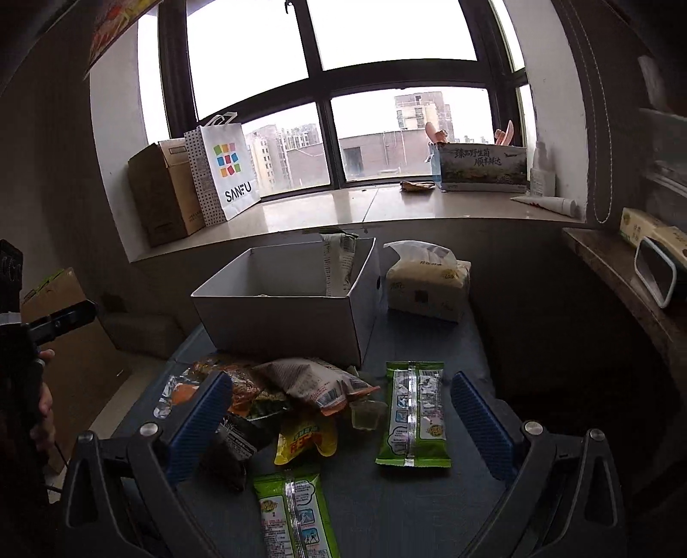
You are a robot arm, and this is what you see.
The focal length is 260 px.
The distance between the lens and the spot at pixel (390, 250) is 56.7 centimeters.
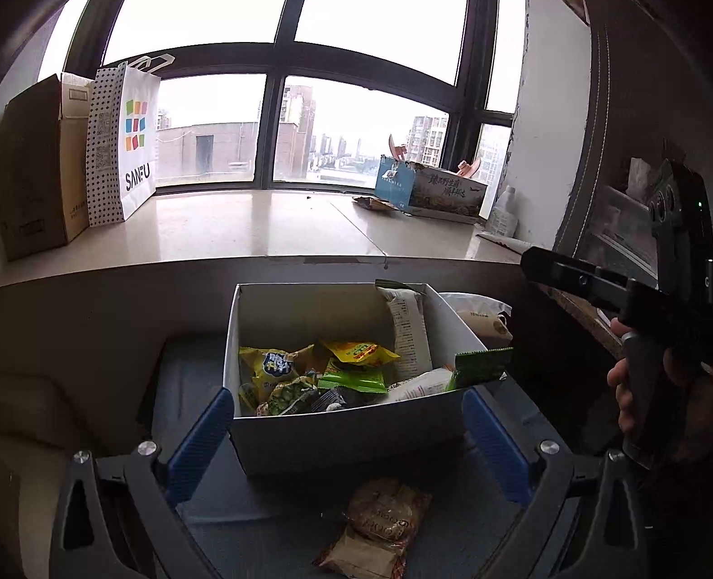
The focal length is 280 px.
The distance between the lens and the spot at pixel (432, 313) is 41.6 centimeters.
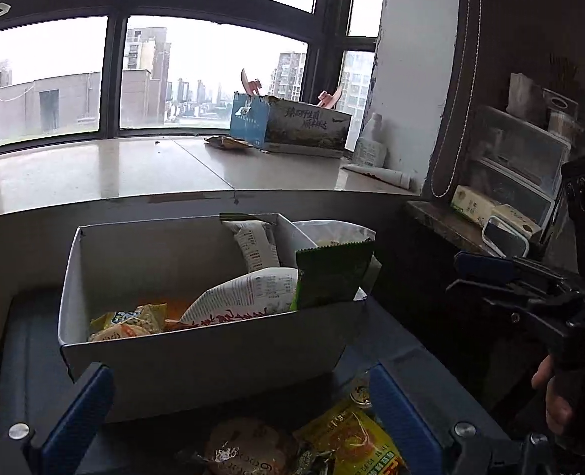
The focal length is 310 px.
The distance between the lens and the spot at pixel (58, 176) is 43.7 centimeters.
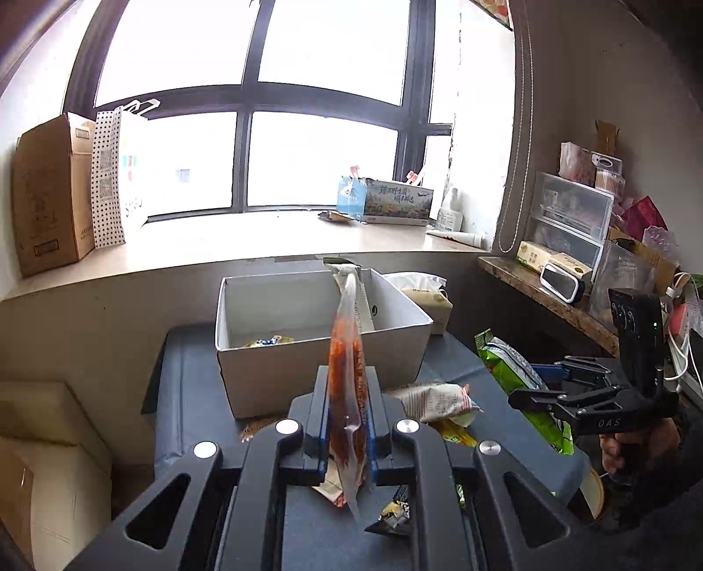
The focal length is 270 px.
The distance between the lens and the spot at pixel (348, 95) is 85.9 centimeters.
